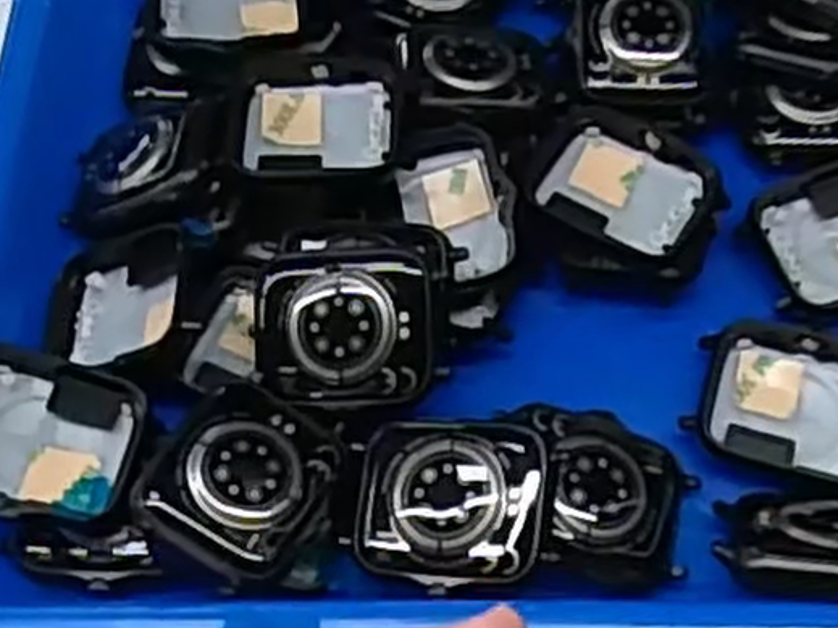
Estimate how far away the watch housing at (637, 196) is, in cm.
30.7
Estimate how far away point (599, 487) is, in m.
0.26
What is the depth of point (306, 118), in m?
0.30
